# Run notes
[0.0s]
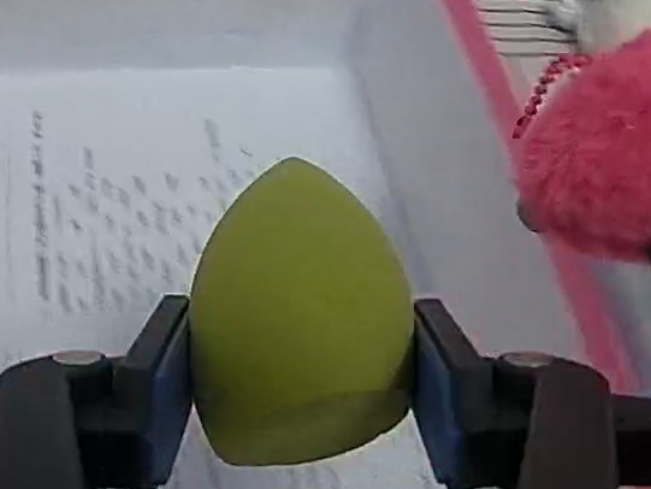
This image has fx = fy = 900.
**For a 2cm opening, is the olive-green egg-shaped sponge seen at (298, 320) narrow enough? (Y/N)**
N

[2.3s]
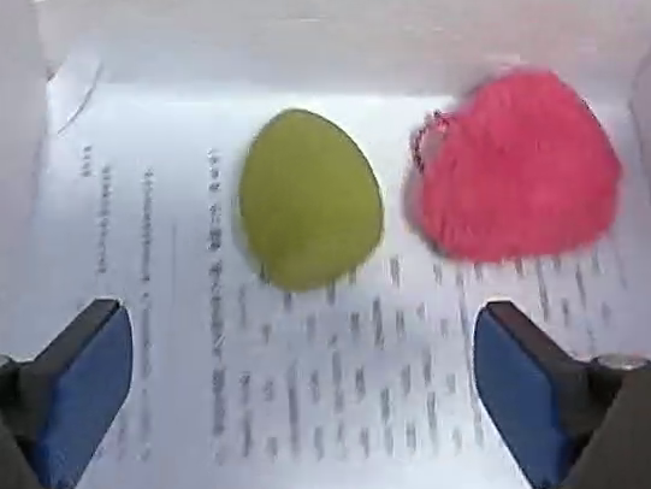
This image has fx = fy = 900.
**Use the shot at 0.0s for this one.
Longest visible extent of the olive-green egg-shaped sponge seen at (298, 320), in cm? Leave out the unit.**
5.4

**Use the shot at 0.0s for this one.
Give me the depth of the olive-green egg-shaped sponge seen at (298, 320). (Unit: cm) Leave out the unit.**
13.9

